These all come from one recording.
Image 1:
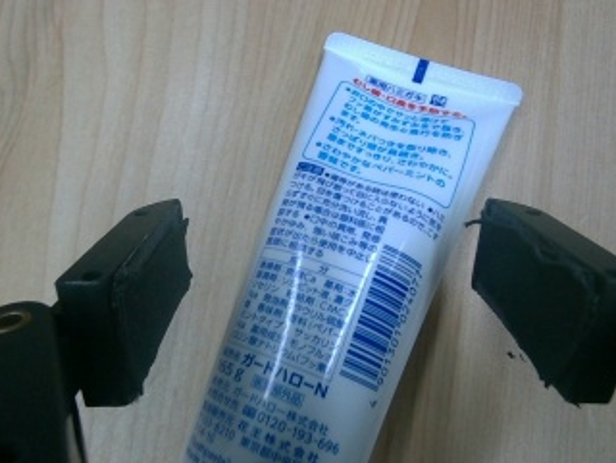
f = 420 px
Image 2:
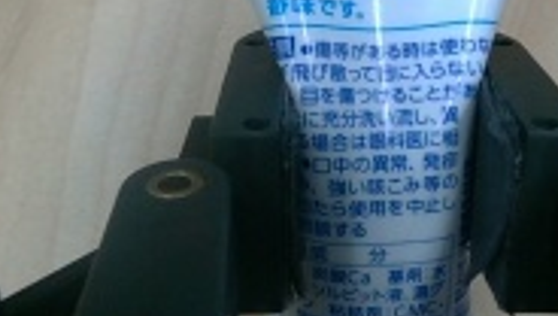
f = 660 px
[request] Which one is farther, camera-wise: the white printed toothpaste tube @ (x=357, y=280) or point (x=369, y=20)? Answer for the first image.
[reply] I think point (x=369, y=20).
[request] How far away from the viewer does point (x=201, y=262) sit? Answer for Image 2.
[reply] 65 mm or so.
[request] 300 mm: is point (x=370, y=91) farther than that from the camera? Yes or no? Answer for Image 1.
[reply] No.
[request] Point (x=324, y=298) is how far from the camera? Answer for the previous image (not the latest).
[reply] Its depth is about 106 mm.
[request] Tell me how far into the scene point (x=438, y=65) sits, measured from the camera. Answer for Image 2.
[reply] About 87 mm from the camera.
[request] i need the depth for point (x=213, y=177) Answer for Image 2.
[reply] Somewhere near 77 mm.
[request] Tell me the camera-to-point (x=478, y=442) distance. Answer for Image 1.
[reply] Around 114 mm.
